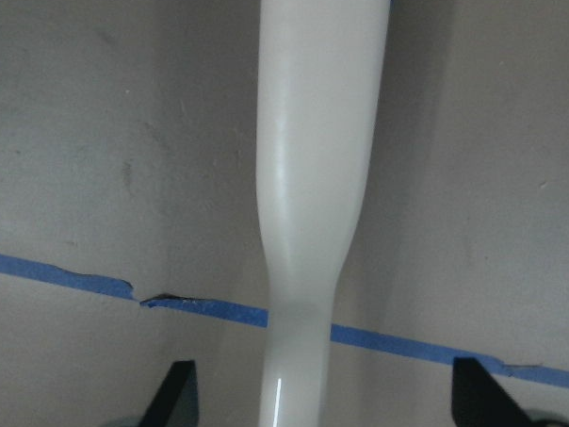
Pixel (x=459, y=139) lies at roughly 7.4 inches from the camera.
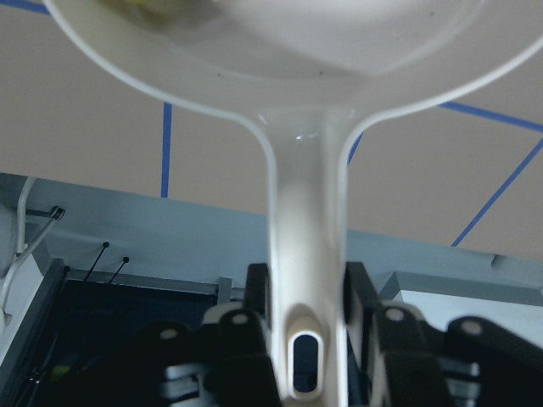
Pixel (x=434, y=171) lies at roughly 20.5 inches from the camera.
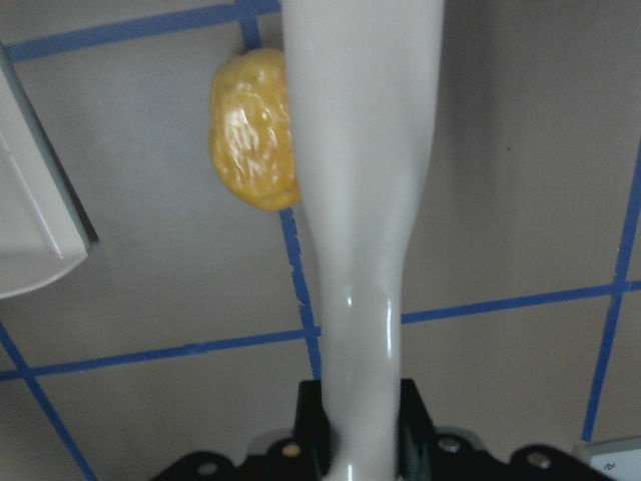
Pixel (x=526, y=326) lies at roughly 14.8 inches from the camera.
